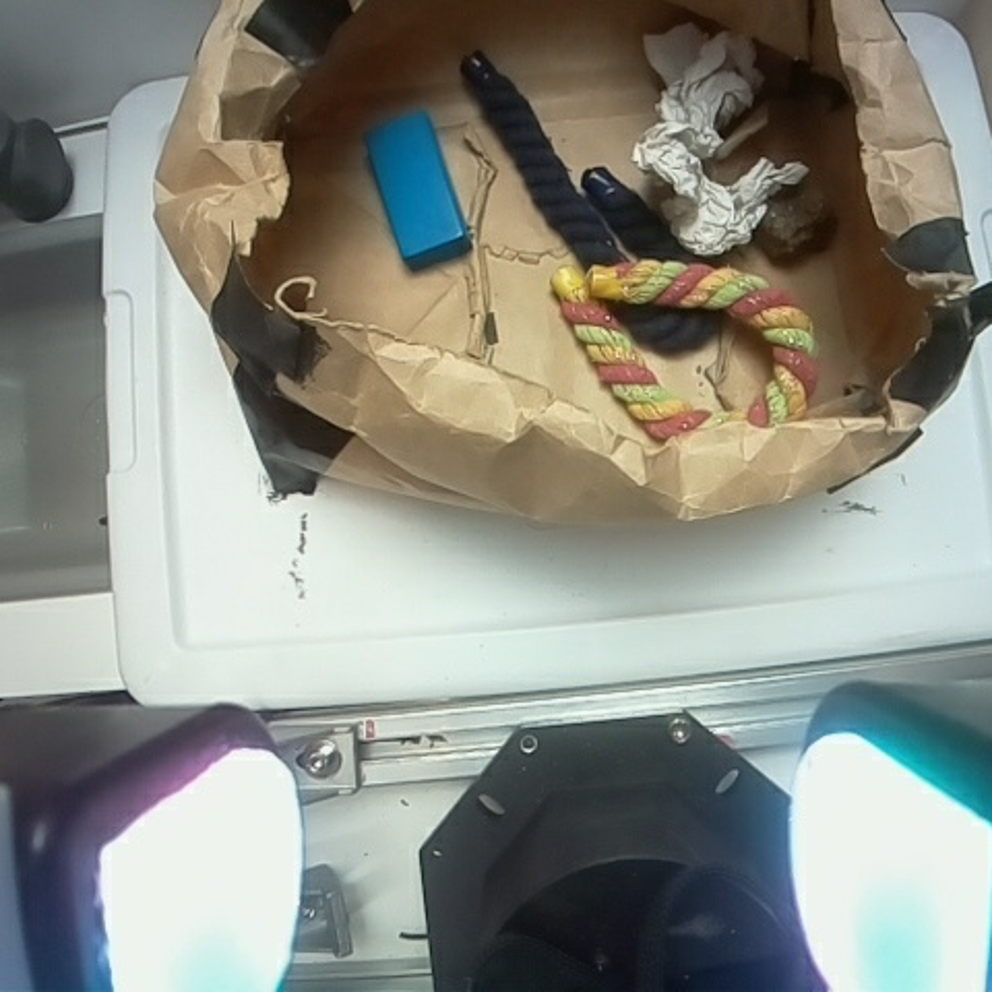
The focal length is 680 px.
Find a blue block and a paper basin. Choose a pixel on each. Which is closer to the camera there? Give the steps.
Blue block: pixel (418, 187), depth ~ 29.3 cm
Paper basin: pixel (499, 424), depth ~ 19.5 cm
Depths: 19.5 < 29.3
Closer to the camera: paper basin
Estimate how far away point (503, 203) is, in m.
0.30
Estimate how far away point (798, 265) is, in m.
0.29
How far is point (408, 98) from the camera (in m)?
0.30
